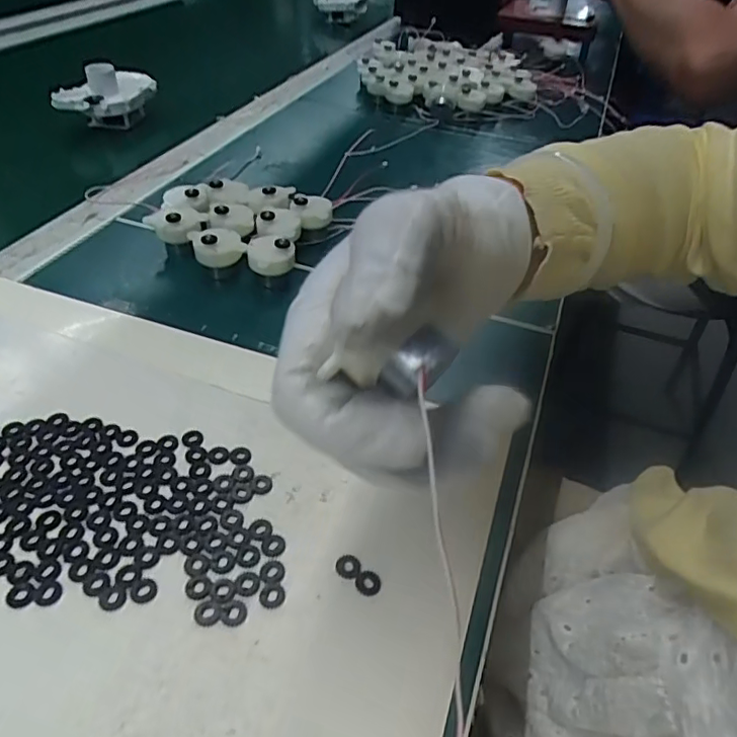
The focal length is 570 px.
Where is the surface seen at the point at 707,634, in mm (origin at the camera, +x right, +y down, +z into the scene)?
(143, 112, 239)

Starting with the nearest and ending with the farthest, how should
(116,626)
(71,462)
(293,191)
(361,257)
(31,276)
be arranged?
(361,257) → (116,626) → (71,462) → (31,276) → (293,191)

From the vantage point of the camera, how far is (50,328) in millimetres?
353

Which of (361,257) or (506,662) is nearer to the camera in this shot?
(361,257)

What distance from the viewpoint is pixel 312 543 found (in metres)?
0.253

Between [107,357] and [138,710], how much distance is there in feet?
0.647

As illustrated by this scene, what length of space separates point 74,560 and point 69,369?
0.411ft

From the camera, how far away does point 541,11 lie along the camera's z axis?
0.797m

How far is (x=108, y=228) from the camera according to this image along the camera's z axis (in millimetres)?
443

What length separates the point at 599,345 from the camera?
100.8 cm

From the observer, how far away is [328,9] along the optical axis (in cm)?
86.5

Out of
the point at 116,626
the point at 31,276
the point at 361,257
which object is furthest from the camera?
the point at 31,276

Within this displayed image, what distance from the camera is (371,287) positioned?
14.1cm

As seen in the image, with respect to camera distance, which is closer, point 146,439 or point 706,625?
point 706,625

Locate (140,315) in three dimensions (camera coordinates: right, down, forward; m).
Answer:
(-0.145, -0.034, 0.361)

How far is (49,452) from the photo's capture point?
28.3 cm

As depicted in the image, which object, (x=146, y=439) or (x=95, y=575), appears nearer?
(x=95, y=575)

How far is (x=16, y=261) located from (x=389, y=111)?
1.354 feet

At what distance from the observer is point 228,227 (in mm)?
401

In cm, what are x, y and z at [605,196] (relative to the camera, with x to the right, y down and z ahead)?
(11.4, -8.2, 27.1)

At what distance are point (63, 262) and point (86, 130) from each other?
0.806 ft

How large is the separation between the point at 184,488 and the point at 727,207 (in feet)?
1.003

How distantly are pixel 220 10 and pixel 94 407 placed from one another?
38.87 inches
